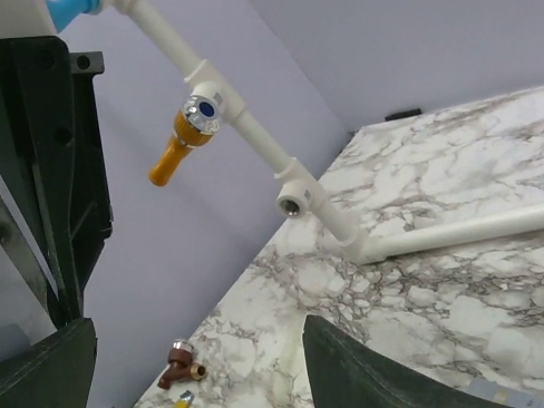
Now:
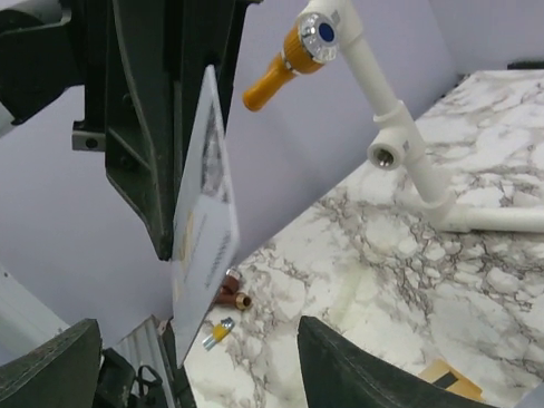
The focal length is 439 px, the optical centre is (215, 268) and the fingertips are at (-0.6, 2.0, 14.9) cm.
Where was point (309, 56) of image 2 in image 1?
[196, 130]
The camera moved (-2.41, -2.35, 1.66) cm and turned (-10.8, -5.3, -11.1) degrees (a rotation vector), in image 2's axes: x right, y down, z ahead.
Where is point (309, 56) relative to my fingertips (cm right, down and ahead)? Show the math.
Match in image 1: (196, 130)
Lens distortion: small
Without the rotation = (196, 130) rotated by (10.8, 5.3, 11.1) degrees = (274, 35)
Shift in x = 274 - 309 = -35 px
Pixels from centre = 274 - 215 = 59 px
Depth = (focal length * move right - pixels from centre * move ahead) / shift = (439 * (-2.41) - 59 * 1.66) / (-35) = (-1057.99 - 97.94) / (-35) = -1155.93 / (-35) = 33.0 cm
Right of the camera ~ 7.1 cm
Down from the camera ~ -16.2 cm
Offset = (right, down, depth) - fingertips = (7.1, -16.2, 33.0) - (-0.6, 2.0, 14.9) = (7.7, -18.2, 18.1) cm
If I closed now, would that point be between the fingertips? no
